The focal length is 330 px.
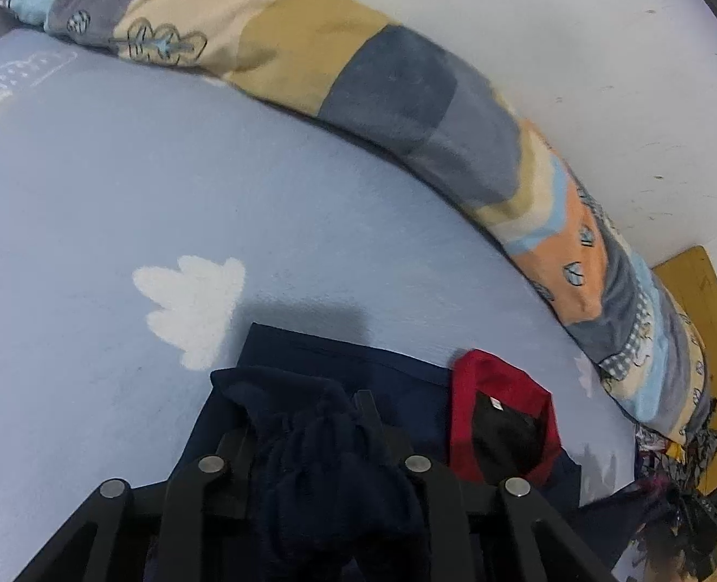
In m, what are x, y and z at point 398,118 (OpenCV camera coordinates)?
(0.052, -0.204, 0.357)

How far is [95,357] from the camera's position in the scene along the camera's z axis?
6.21 inches

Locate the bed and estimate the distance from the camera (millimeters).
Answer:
(62, 231), 171 millimeters

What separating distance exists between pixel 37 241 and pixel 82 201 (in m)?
0.050

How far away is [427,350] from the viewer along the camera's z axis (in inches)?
11.89

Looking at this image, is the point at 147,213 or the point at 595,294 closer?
the point at 147,213

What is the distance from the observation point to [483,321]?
1.208 ft

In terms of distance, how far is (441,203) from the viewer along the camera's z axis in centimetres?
42.7

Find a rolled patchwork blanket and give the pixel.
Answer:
[387,85]

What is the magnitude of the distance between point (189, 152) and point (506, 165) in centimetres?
37.1

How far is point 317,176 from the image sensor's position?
327mm

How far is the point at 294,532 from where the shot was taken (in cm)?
5.6

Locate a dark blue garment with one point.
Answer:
[333,481]

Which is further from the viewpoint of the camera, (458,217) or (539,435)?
(458,217)

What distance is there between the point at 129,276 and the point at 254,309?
95 millimetres

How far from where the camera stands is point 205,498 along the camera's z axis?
5.8 cm

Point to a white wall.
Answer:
(604, 42)

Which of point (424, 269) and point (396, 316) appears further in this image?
point (424, 269)

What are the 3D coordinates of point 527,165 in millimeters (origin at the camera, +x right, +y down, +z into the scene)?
(237, -174, 397)

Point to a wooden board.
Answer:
(712, 313)

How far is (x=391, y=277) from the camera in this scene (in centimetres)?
31.6

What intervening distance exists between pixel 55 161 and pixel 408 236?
36.4cm
